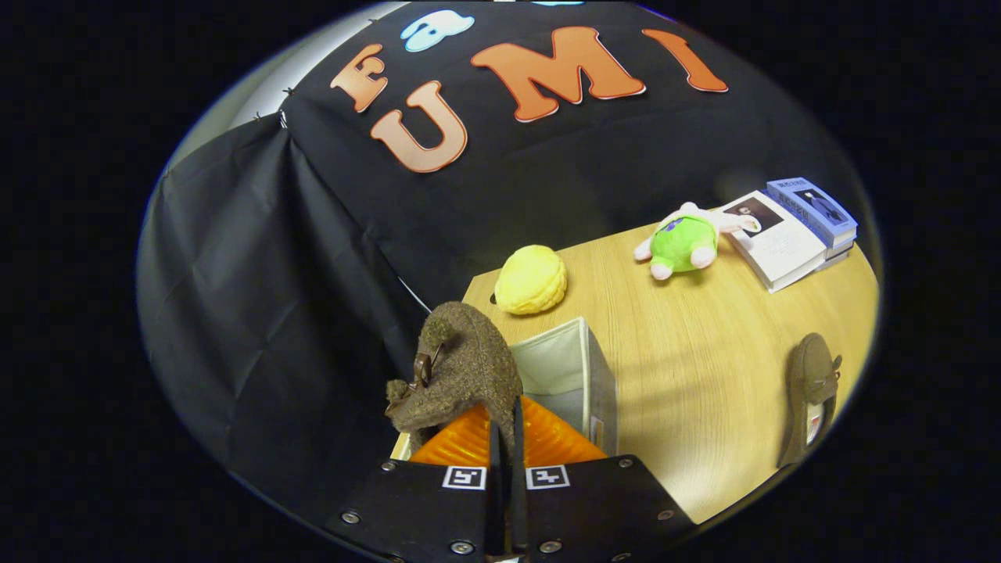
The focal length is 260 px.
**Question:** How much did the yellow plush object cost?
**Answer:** The photo doesn't show what the yellow plush object cost.

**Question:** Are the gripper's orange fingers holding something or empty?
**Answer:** They are holding something brown and fuzzy.

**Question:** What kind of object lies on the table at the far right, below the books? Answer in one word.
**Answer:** Shoe

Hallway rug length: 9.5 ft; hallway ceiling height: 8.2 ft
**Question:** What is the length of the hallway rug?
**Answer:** 9.5 ft

**Question:** Find the distance between the yellow plush ball near column 532, row 279 and the brown fuzzy shoe near column 461, row 367. In m, please. Reply in plain English.
**Answer:** Best guess: 0.369 m.

**Question:** Before I do anything, I need to know how wide the yellow plush ball near column 532, row 279 is. In m, please. Reply in plain English.
**Answer:** Roughly 0.143 m.

